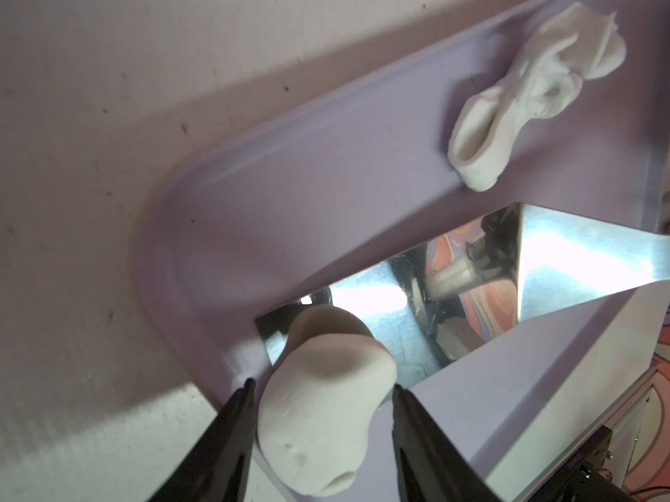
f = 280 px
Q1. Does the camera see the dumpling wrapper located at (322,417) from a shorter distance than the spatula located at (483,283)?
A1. yes

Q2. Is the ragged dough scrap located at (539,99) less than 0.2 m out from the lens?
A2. yes

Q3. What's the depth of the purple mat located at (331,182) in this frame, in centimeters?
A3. 10.6 cm

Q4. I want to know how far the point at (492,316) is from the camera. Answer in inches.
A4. 5.8 in

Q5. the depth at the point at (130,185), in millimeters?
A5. 77 mm

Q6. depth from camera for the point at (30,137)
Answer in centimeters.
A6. 6.5 cm

